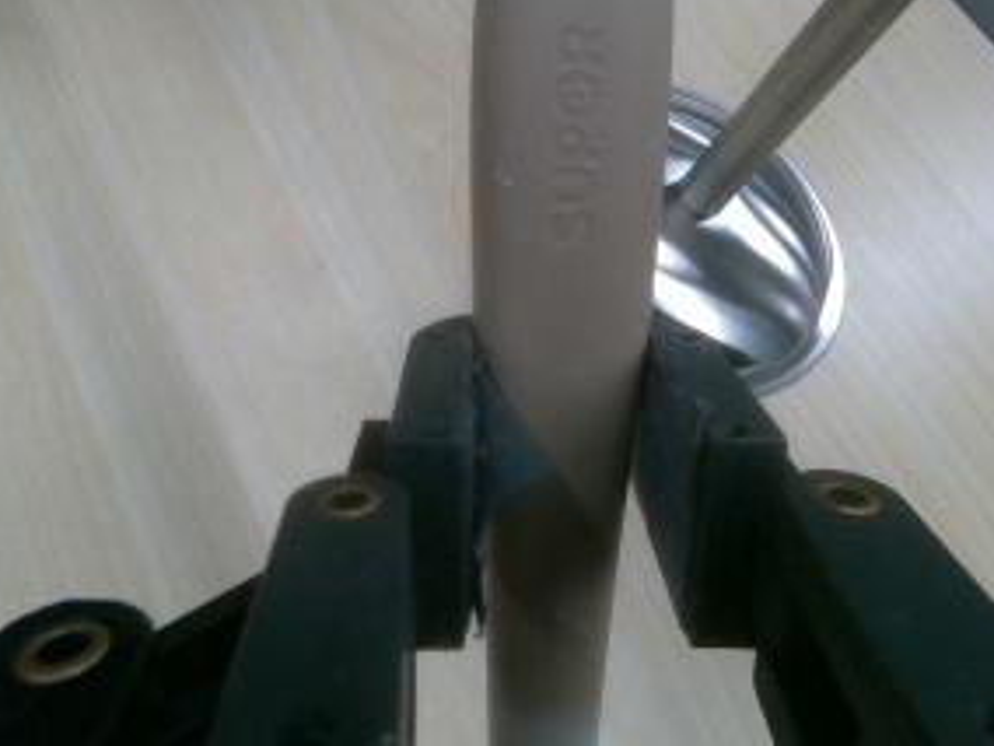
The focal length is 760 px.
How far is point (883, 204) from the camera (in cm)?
33.8
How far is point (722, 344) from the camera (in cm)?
27.4
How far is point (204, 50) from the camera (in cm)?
27.9
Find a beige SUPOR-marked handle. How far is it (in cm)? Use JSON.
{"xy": [572, 78], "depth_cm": 7.6}
